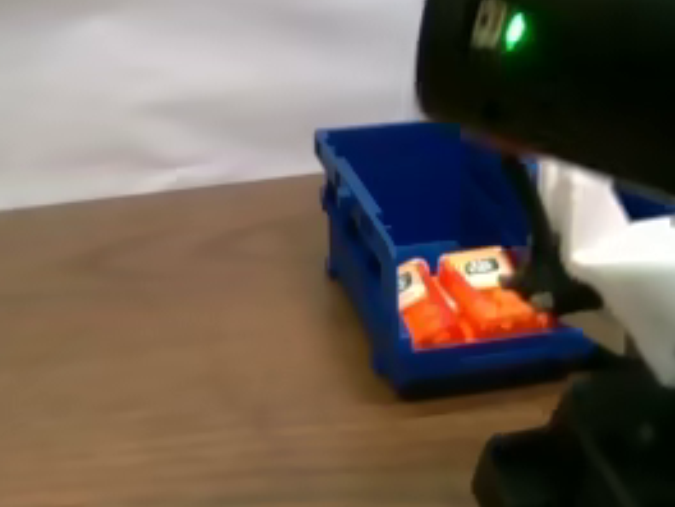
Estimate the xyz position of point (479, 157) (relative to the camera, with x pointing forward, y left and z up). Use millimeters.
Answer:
(492, -80, 54)

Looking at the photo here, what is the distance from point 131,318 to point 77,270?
0.244ft

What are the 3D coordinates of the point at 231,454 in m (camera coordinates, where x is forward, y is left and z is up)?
(0.367, 0.048, -0.090)

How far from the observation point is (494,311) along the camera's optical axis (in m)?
0.409

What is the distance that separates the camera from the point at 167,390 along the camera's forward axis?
1.336ft

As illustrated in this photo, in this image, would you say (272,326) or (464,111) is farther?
(272,326)

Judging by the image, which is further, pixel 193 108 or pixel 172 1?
pixel 193 108

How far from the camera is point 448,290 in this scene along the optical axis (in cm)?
42.7

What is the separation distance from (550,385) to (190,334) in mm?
189

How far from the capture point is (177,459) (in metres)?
0.363

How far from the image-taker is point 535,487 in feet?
0.657

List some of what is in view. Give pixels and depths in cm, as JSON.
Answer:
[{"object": "blue tray", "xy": [372, 272], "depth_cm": 41.0}]

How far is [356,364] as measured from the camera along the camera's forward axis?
0.428 metres

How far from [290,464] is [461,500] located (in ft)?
0.243

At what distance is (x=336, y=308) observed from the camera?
1.566 ft

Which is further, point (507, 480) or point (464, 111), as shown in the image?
point (507, 480)

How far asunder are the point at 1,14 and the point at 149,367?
0.901 ft

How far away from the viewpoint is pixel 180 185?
0.618 meters
